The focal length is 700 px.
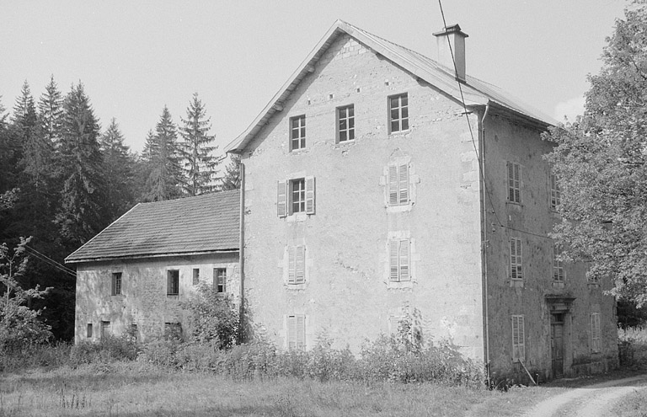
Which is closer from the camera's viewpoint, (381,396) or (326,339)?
(381,396)

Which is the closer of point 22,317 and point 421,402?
point 421,402

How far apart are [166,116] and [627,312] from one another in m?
49.1

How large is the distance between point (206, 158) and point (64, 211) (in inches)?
703

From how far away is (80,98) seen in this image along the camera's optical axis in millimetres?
51688

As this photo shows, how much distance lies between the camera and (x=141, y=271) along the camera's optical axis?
3006cm

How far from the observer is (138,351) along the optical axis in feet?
88.4

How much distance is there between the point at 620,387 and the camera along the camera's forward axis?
20.6 metres

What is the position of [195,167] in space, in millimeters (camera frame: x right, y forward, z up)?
(-10963, 60062, 3522)

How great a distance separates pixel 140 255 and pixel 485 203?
630 inches

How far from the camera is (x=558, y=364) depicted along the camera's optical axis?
74.6 ft

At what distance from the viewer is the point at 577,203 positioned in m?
18.9

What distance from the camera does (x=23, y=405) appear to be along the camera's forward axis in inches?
666

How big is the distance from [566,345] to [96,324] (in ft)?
65.7

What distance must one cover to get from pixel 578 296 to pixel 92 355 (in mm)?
17893

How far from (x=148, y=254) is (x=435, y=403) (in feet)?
54.5

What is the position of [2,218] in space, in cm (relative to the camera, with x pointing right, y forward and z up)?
(-1873, 4103, -59)

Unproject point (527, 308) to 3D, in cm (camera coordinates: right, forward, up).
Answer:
(624, 2148, -306)

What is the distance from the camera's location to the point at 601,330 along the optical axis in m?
25.3

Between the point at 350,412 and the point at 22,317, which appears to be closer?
the point at 350,412

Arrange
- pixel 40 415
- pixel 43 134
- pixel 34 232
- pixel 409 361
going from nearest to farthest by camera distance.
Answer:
1. pixel 40 415
2. pixel 409 361
3. pixel 34 232
4. pixel 43 134

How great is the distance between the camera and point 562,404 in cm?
1697

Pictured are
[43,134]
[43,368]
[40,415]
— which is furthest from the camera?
[43,134]
